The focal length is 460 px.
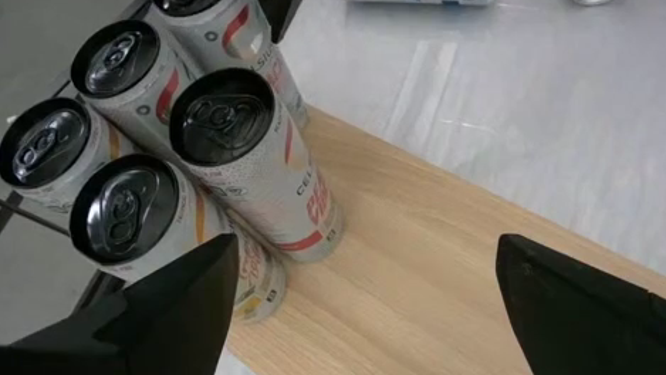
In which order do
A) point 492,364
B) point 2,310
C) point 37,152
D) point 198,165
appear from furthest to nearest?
point 2,310
point 492,364
point 37,152
point 198,165

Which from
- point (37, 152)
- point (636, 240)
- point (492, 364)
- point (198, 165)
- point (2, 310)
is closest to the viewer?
point (198, 165)

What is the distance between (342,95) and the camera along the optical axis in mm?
445

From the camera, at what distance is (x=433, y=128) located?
16.14 inches

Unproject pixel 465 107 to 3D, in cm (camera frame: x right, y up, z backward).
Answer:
(11.8, 7.2, -41.3)

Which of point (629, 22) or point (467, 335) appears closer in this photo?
point (467, 335)

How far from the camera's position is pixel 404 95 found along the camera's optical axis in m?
0.431

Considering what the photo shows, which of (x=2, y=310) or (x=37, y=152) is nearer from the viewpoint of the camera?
(x=37, y=152)

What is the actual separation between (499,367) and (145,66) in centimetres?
26.6

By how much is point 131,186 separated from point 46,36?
2.106m

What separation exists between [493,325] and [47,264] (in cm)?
148.2

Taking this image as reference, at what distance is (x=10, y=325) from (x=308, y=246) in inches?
56.61

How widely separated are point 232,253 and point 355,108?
0.351 m

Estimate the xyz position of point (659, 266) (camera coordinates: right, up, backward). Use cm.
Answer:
(23.0, -5.5, -32.8)

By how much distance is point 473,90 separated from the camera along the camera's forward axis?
0.419 meters

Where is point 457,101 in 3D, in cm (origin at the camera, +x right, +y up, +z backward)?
(11.3, 7.8, -41.7)

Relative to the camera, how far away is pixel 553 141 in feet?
1.256

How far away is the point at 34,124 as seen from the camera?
0.776 ft

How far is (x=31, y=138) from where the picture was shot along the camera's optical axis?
0.233 meters

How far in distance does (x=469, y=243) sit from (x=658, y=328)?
0.258 m

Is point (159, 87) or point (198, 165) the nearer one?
point (198, 165)

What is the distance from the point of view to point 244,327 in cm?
32.1

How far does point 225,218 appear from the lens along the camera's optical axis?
0.796ft
